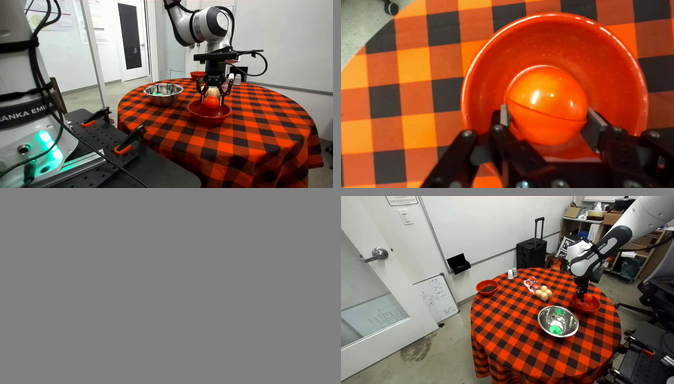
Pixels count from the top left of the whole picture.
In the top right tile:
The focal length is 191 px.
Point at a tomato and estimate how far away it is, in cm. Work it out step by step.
Pixel: (548, 104)
Edges: (514, 121), (582, 88)
Size in pixels = √((582 − 514)² + (121 − 88)²) = 76 px
True size ≈ 6.0 cm
Distance = focal length × true size ÷ size in pixels = 191 × 6.0 ÷ 76 = 15.1 cm
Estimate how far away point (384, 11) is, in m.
0.964
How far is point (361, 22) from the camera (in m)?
0.974
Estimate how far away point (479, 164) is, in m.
0.116
